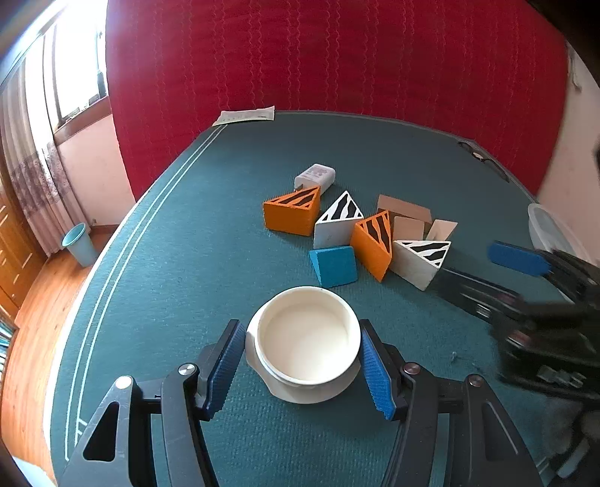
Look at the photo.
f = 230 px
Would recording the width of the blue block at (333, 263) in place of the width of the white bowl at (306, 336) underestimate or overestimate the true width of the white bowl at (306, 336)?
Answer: underestimate
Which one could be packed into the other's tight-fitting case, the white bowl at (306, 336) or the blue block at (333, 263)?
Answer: the blue block
